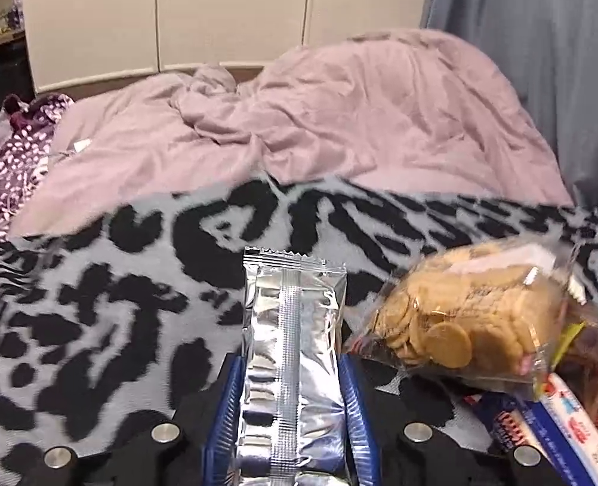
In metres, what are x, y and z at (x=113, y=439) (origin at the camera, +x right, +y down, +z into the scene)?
(-0.074, 0.077, 0.118)

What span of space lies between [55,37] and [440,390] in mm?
1277

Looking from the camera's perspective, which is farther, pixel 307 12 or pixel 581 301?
pixel 307 12

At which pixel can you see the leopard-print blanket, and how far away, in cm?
(25, 353), 13.6 cm

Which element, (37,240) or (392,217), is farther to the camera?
(37,240)

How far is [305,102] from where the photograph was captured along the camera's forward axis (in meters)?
0.716

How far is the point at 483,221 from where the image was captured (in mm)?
253

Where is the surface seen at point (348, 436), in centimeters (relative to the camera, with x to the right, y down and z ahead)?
(1.4, 5.4, 9.1)

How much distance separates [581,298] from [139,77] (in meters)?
1.197

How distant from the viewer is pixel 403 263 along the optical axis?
0.209 metres

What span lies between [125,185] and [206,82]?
523 mm

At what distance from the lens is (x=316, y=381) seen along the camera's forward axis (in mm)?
106

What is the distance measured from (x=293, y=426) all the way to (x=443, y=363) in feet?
0.241

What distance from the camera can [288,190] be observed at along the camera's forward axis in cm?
24.0

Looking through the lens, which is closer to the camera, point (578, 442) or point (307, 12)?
point (578, 442)

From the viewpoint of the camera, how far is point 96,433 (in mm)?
118

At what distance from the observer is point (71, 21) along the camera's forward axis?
2.649 ft

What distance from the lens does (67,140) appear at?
0.741m
